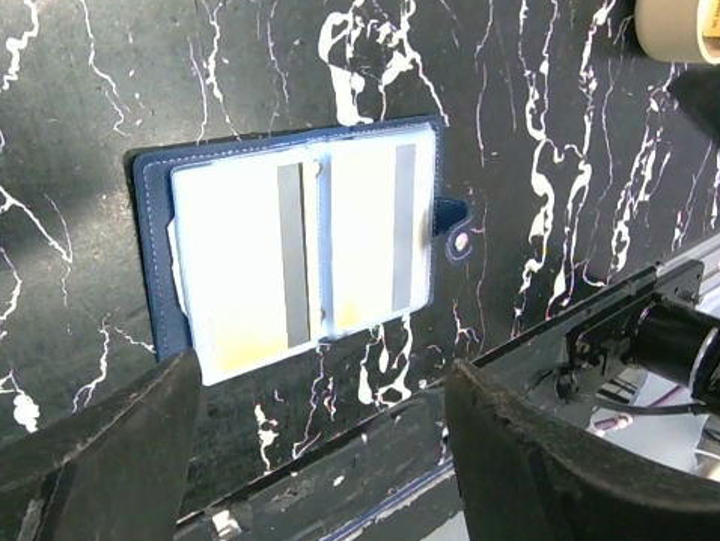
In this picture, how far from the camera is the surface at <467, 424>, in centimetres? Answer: 12.3 cm
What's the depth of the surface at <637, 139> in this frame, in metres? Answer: 0.433 m
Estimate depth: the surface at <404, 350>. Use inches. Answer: 13.5 in
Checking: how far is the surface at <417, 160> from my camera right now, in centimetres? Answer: 28.6 cm
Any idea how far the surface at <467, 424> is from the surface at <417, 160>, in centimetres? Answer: 18.4 cm
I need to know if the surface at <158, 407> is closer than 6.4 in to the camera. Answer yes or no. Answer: yes
